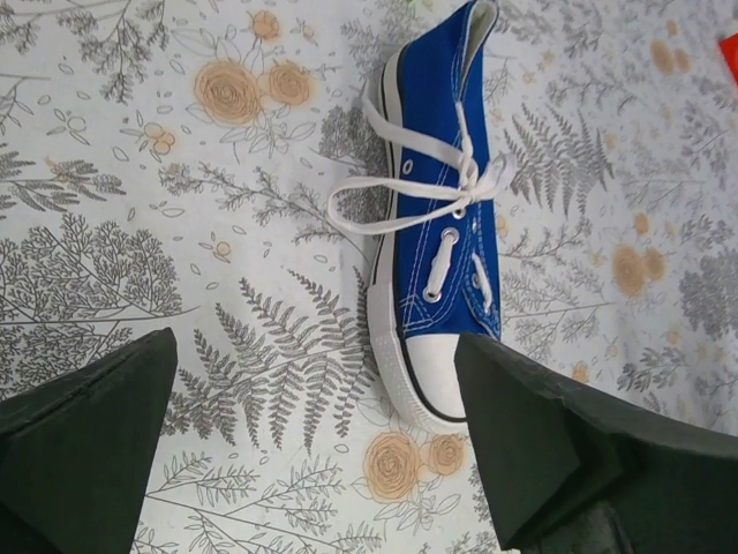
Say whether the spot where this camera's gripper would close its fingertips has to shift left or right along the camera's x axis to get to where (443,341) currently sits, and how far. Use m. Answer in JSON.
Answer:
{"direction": "right", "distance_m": 0.056}

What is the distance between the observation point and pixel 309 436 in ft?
0.885

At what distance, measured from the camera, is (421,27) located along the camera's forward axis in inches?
14.74

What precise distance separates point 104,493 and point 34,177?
0.186m

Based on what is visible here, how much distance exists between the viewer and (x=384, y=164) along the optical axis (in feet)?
1.090

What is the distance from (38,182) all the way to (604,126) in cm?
46.2

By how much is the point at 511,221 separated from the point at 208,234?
0.232 m

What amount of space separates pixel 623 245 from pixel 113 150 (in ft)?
1.366

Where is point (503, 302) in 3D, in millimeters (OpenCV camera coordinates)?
(96, 19, 367)

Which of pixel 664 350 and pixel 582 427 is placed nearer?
pixel 582 427

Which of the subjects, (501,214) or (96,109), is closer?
(96,109)

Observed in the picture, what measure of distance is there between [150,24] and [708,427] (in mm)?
553

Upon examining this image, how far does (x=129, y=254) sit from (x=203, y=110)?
93 millimetres

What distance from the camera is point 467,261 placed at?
0.961 feet

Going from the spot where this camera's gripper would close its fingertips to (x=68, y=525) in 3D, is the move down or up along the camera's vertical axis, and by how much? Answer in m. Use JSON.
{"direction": "down", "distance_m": 0.024}

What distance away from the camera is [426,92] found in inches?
11.76

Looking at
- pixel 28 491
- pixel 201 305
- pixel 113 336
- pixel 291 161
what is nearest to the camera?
pixel 28 491

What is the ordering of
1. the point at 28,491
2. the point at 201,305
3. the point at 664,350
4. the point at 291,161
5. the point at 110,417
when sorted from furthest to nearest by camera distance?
the point at 664,350 > the point at 291,161 > the point at 201,305 > the point at 110,417 > the point at 28,491

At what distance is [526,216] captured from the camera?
1.302 ft

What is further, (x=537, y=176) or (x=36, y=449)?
(x=537, y=176)

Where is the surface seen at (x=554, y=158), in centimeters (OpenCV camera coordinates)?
(15.3, -9.9, 42.9)

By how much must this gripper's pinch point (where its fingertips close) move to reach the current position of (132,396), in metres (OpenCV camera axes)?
(-0.039, 0.008, -0.038)

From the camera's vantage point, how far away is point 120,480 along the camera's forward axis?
10.4cm

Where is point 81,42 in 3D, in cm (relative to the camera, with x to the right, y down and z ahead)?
(-14.8, -12.1, 24.2)

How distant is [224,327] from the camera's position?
255 mm

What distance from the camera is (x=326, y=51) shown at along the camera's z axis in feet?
1.062

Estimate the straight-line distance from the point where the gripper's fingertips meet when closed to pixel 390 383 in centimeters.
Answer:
14.2
